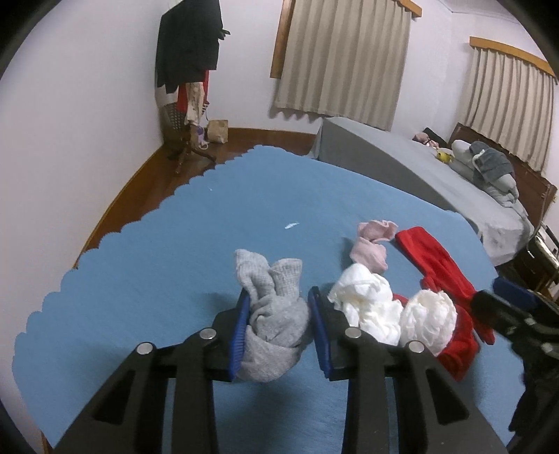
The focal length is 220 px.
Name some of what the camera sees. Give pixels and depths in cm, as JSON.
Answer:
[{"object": "blue cloth", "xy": [139, 279], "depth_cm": 16.3}, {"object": "grey sock", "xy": [273, 314], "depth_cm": 9.3}]

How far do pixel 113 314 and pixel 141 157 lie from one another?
1329 mm

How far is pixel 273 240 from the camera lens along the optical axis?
230 millimetres

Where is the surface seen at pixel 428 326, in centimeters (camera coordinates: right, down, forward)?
(11.0, 6.5, 11.9)

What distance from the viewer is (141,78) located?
79.1 cm

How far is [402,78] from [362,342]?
10.057 feet

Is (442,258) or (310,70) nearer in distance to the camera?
(442,258)

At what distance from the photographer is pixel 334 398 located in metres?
0.112

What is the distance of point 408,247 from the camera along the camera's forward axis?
24.1 centimetres

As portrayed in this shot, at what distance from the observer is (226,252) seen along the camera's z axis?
8.14 inches

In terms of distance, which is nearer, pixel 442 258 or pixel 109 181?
pixel 442 258

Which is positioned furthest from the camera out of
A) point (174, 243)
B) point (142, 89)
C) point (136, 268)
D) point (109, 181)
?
point (142, 89)

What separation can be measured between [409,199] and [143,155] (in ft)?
4.698

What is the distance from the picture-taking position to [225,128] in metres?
1.945

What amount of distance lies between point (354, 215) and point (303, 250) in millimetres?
119

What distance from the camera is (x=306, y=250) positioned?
22.6cm

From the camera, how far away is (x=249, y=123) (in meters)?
2.065

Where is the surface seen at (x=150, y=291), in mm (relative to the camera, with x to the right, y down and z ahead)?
(-110, 46, 157)
